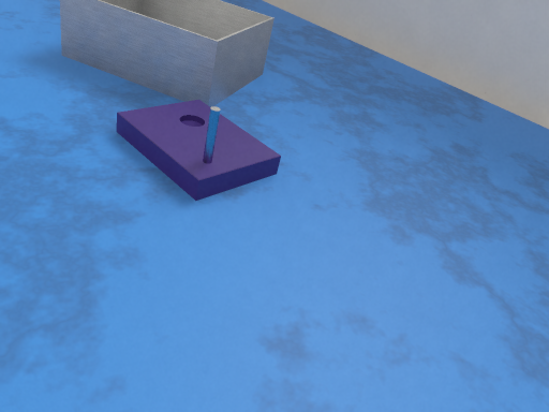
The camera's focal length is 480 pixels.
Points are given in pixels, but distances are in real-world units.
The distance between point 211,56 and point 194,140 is 101 mm.
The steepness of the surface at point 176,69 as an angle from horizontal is 90 degrees.
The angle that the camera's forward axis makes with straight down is 56 degrees.
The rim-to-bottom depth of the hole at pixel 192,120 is 5 mm.
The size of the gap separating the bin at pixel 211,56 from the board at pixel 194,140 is 20 mm.
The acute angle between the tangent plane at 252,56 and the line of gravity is 0 degrees.
